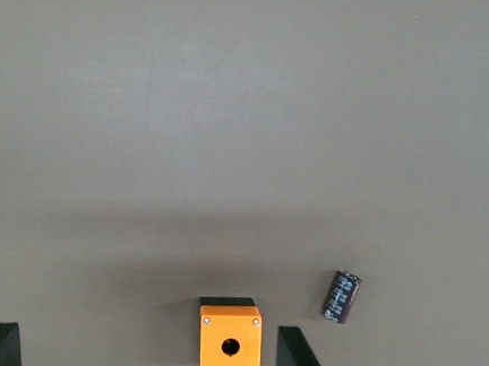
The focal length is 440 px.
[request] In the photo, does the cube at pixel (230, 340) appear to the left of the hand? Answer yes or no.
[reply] no
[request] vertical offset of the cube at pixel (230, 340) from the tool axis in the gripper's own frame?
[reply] down by 18.4 centimetres
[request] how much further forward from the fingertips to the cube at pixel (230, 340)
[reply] 35.6 centimetres
